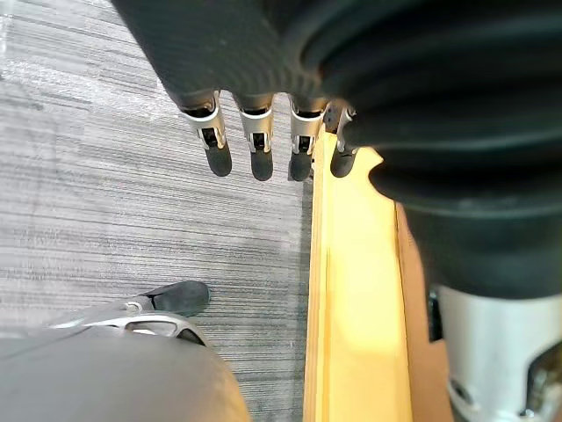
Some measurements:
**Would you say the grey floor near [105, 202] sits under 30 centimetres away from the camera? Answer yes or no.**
No

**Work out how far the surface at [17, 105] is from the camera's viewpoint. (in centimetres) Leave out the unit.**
53.7

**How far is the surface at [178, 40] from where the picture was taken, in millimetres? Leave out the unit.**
68

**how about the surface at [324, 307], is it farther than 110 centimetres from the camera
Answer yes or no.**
No

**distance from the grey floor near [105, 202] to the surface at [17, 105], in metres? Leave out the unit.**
0.270

